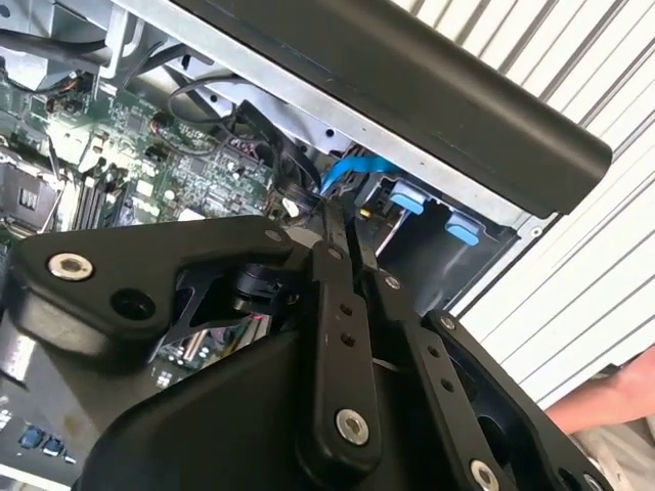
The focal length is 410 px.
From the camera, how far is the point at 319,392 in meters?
0.068

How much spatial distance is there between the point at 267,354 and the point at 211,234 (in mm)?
34

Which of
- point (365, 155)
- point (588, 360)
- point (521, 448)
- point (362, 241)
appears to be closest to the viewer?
point (521, 448)

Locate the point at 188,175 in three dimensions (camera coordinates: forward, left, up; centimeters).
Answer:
(34.8, 11.8, 5.9)

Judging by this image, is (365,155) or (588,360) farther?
(588,360)

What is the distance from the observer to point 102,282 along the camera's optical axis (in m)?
0.070

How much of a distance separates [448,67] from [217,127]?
223mm

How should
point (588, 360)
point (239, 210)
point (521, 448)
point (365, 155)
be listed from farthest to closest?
point (588, 360)
point (239, 210)
point (365, 155)
point (521, 448)

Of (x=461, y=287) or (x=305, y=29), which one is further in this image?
(x=461, y=287)

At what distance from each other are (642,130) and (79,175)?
1.522ft

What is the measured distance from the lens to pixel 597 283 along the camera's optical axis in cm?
37.9

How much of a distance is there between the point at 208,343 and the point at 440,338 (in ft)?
1.234

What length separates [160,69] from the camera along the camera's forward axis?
0.315m

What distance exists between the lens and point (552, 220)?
17.5cm

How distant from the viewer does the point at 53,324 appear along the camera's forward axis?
63 millimetres

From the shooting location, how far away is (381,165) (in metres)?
0.191

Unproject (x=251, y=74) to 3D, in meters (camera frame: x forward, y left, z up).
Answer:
(0.157, 0.029, 0.066)

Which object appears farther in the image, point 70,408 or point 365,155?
point 365,155

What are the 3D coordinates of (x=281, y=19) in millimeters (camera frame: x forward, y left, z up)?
(146, 16, 81)

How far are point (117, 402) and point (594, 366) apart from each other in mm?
506

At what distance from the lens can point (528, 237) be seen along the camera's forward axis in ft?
0.592

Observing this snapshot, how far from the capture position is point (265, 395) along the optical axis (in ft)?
0.236
